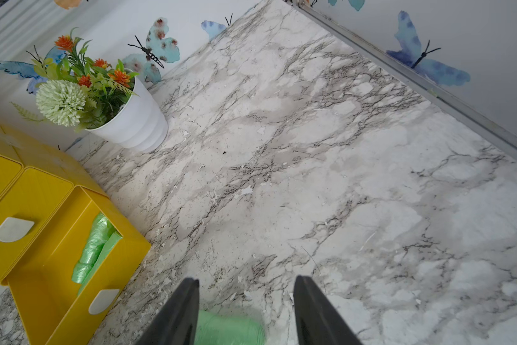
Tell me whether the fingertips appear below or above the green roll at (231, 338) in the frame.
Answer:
The fingertips appear above the green roll at (231, 338) in the frame.
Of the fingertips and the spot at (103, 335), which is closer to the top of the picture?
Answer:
The fingertips are nearer the top of the picture than the spot at (103, 335).
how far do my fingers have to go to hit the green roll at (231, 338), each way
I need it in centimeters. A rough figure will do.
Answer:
1 centimetre left, then 18 centimetres down, then 7 centimetres forward.
